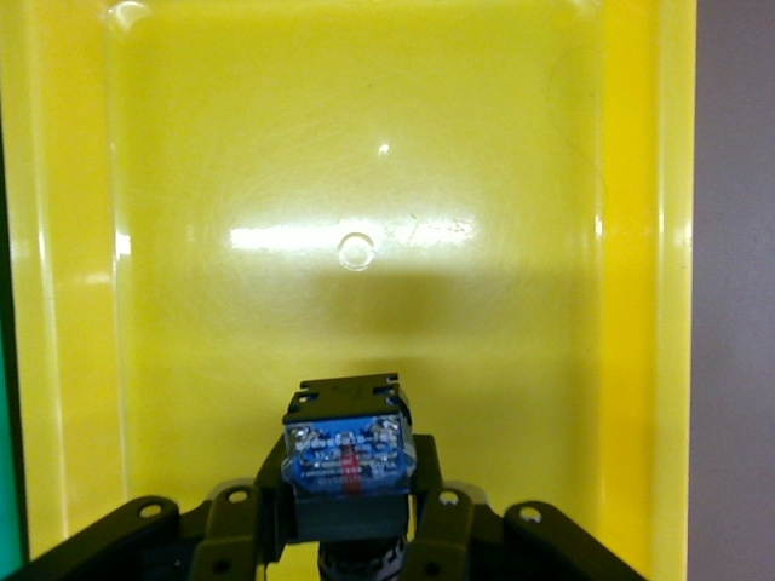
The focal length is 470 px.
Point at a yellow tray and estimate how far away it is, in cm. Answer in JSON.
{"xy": [182, 182], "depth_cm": 20.7}
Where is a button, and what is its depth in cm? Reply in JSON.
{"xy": [345, 450], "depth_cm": 13.1}
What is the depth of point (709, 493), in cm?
21.7
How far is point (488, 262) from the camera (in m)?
0.209
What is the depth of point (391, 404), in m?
0.141
